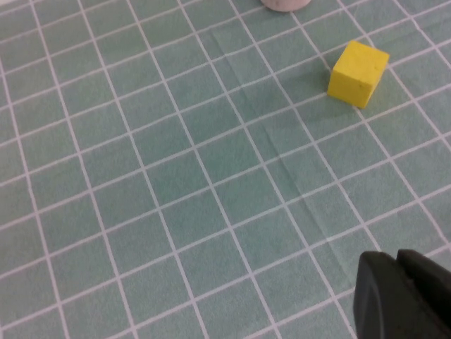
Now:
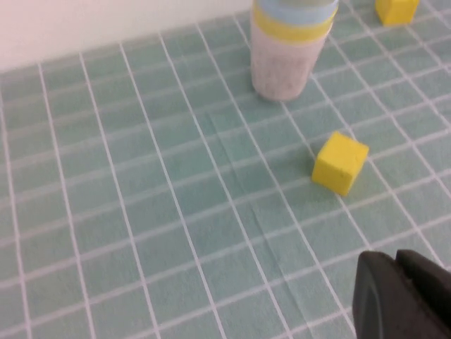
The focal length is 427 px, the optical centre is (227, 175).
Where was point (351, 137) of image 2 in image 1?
[369, 45]
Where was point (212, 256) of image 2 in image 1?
[226, 179]
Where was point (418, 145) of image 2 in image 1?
[441, 48]
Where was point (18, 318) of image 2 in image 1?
[37, 251]
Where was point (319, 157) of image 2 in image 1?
[335, 70]
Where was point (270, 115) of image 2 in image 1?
[280, 29]
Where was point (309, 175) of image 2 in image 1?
[325, 90]
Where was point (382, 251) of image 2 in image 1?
[405, 161]
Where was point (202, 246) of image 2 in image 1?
[215, 170]
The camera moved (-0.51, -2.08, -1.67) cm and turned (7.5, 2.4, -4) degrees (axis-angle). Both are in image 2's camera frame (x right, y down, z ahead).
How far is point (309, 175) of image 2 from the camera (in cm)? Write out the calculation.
Match in image 1: (325, 90)
Lens distortion: small
With the camera's turn undone = (325, 90) rotated by (-7.5, -2.4, 4) degrees = (309, 154)
Parallax in y = 154 - 175 = -21 px
Pixels from centre = 154 - 175 = -21 px
Depth = (focal length × move down - pixels from centre × move ahead) / parallax = (427 × (-2.08) - (-21) × (-1.67)) / (-21) = (-888.16 - 35.07) / (-21) = -923.23 / (-21) = 44.0 cm
